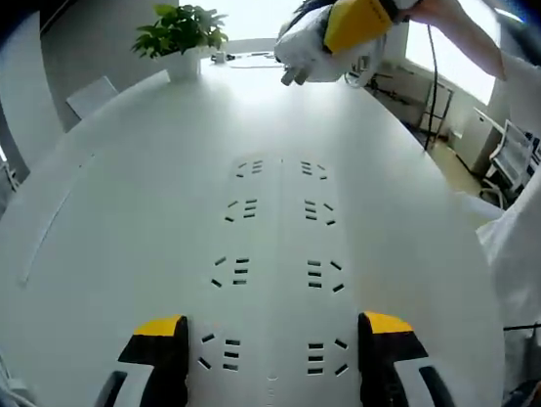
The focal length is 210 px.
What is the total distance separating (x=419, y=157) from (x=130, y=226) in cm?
37.9

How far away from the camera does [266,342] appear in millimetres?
80

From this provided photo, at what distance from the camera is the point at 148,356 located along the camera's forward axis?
0.187 ft

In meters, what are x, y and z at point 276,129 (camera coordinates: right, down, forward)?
(0.009, -0.104, 0.279)

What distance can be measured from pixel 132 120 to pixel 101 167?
19.5 centimetres

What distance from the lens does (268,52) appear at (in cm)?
123.4

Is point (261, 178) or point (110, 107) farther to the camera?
point (110, 107)

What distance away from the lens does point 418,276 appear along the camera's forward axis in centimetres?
12.7

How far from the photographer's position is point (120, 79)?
114.4cm

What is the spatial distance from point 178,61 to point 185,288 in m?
0.79

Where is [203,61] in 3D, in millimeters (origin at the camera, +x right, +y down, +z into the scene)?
(-437, -965, 1093)

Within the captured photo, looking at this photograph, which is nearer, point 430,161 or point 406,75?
point 430,161

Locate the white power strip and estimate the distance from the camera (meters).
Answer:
(272, 271), 0.109 meters

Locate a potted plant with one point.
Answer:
(179, 36)

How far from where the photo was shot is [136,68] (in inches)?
44.27

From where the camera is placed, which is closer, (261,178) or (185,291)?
(185,291)

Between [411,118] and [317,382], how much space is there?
7.531 feet

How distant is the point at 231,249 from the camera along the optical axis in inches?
4.69

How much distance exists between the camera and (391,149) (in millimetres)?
253
